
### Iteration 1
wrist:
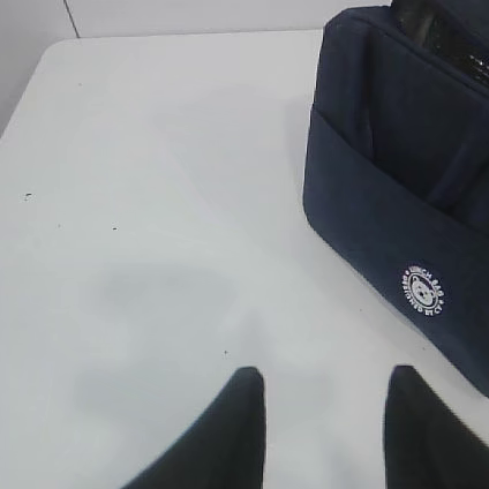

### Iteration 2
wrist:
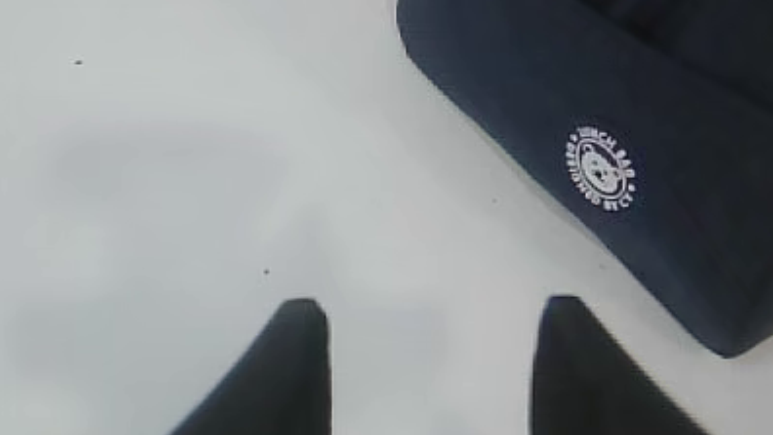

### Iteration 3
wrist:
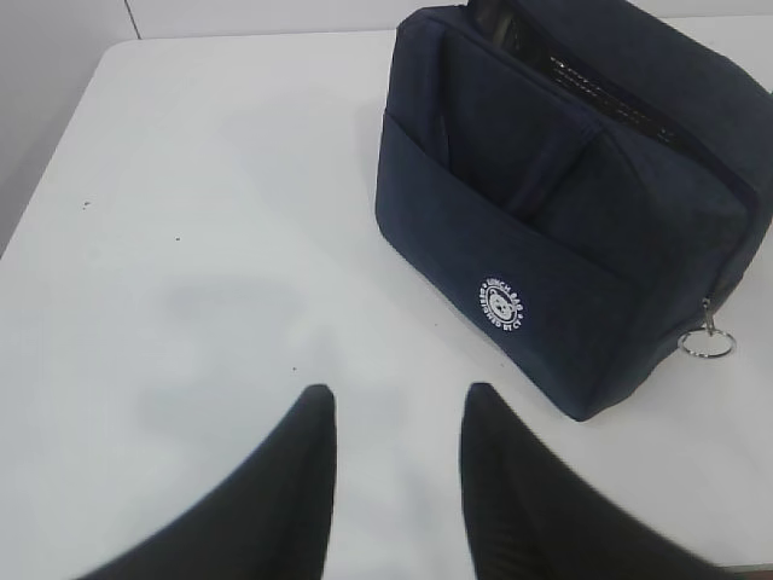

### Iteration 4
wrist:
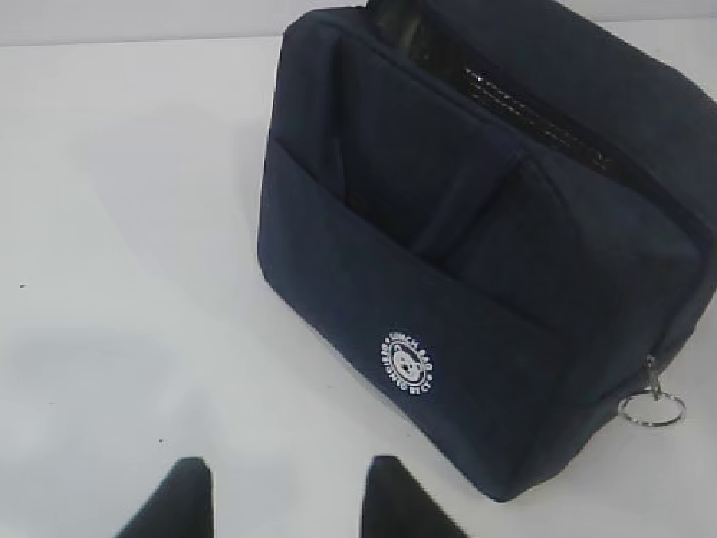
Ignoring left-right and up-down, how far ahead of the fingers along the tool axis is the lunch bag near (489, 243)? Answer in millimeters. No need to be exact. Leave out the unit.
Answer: 193
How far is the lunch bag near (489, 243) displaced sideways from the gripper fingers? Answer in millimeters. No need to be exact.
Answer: 88 right
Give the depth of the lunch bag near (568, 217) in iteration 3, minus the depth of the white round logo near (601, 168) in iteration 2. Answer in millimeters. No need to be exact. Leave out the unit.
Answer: -58
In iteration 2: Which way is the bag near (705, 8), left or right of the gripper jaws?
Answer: right
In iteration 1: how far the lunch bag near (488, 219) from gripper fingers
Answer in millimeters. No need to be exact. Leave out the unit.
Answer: 217
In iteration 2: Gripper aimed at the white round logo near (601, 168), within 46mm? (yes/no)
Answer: No.
